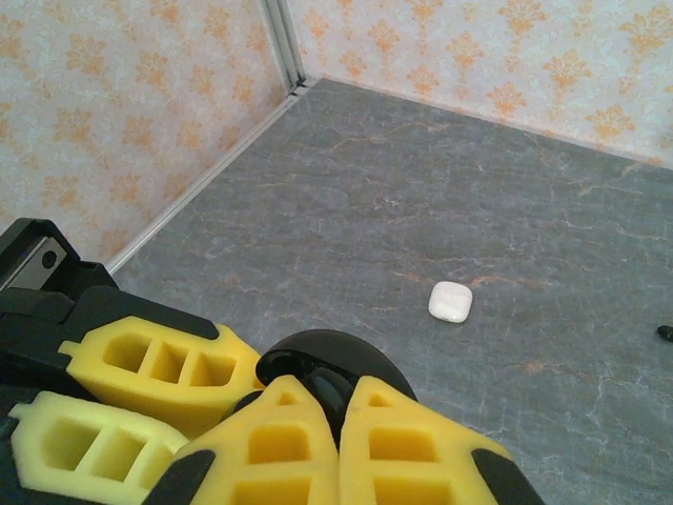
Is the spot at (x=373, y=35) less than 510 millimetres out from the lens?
No.
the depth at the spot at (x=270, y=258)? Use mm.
565
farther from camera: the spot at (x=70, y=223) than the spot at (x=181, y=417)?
Yes.
